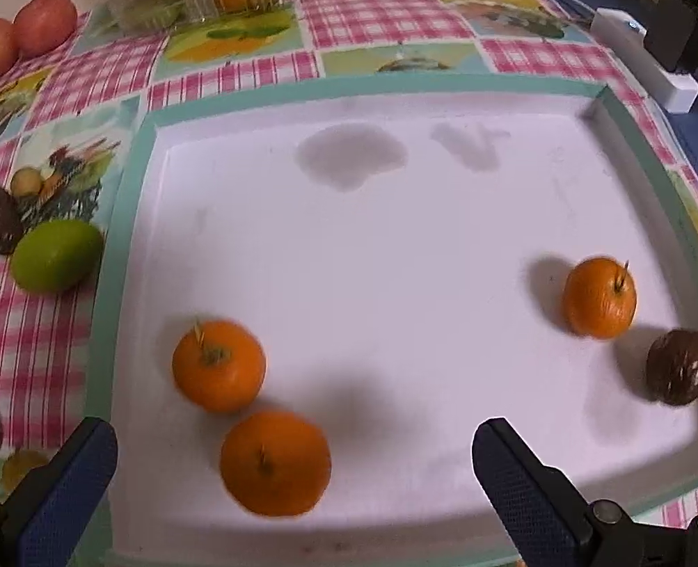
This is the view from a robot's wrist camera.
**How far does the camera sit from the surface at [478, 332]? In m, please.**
Roughly 0.18 m from the viewpoint.

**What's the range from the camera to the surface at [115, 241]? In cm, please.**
Close to 18 cm.

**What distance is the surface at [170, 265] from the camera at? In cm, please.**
20 cm from the camera.

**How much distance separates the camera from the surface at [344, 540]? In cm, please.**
Roughly 14 cm from the viewpoint.

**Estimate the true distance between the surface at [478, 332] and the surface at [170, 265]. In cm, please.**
About 15 cm apart.

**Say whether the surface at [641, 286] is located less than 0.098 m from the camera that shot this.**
no

